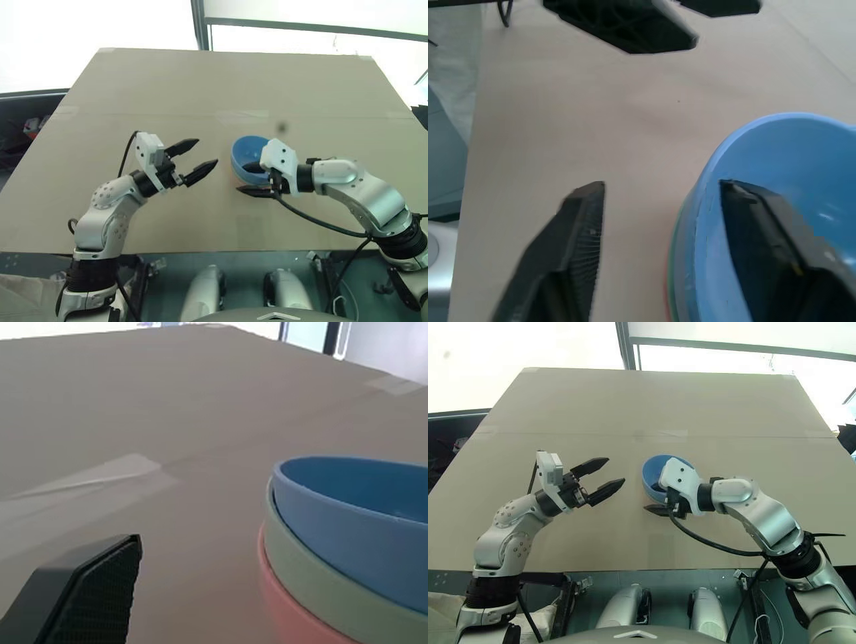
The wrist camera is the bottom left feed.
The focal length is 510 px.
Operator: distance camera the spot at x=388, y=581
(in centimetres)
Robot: The spot at x=388, y=581 sits about 17.2 cm away.
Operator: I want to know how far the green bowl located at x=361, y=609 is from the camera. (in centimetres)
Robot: Close to 17.9 cm.
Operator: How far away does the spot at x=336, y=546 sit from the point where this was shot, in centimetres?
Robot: Around 18.3 cm.
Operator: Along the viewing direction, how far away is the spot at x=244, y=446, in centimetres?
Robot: I'd say 47.6 cm.
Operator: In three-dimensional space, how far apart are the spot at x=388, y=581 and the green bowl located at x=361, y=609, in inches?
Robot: It comes to 0.6 in.
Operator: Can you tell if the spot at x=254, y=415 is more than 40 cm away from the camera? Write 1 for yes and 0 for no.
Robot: 1
